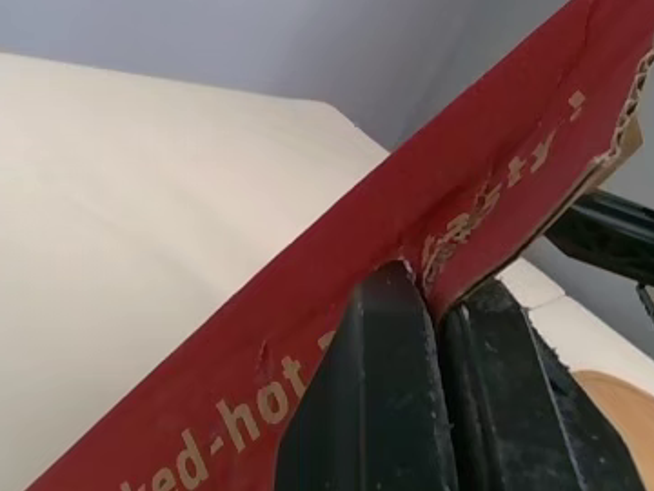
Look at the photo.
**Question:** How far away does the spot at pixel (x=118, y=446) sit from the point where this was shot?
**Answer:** ~13.2 cm

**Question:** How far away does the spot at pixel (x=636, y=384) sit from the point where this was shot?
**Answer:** ~68.3 cm

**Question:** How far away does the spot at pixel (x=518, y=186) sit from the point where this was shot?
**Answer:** ~8.7 cm

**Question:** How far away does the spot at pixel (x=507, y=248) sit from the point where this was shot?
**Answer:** ~7.9 cm

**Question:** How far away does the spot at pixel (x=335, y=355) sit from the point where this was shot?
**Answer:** ~7.0 cm

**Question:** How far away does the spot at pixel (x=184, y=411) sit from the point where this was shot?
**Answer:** ~12.4 cm

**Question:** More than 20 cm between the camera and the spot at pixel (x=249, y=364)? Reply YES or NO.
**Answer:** NO

